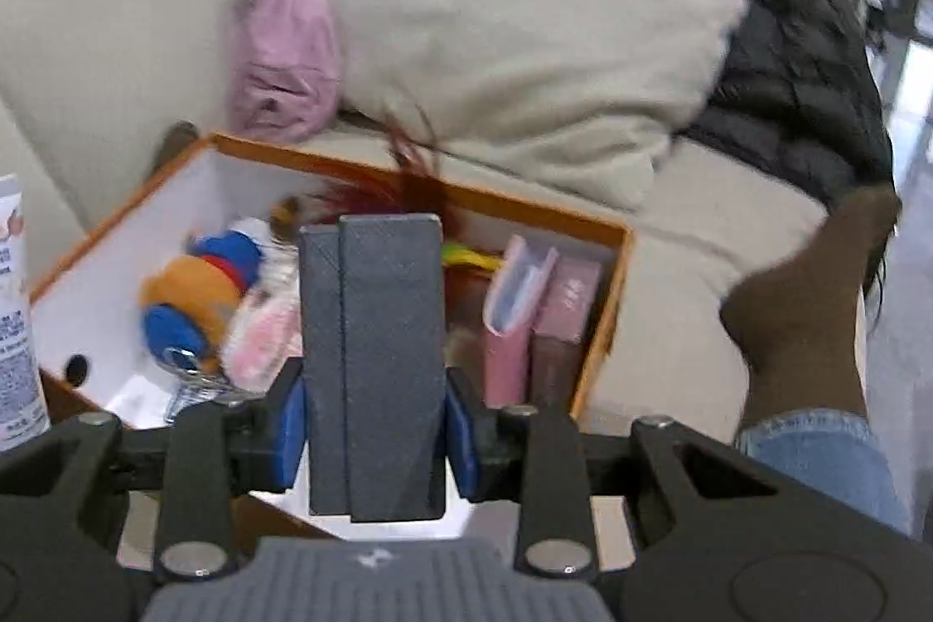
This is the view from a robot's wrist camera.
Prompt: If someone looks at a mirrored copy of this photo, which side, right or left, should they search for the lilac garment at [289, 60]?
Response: right

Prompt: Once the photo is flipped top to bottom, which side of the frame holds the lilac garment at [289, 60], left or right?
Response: left

